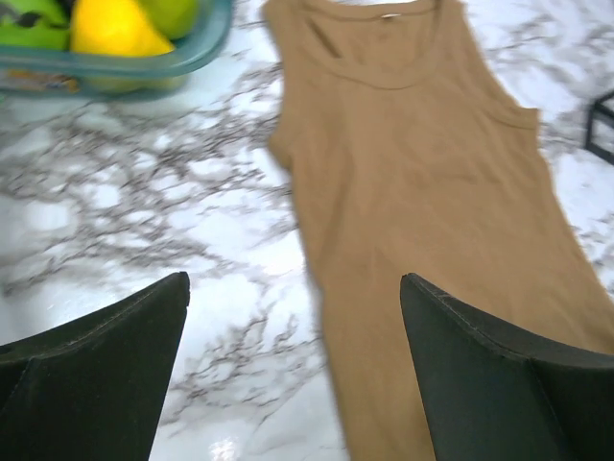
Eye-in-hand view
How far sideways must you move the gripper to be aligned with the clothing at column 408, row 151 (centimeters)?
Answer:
right 11.4 centimeters
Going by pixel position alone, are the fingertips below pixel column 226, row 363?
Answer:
no
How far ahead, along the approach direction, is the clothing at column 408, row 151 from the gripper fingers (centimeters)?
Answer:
~25.1 centimeters
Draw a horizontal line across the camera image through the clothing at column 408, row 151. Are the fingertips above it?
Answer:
no
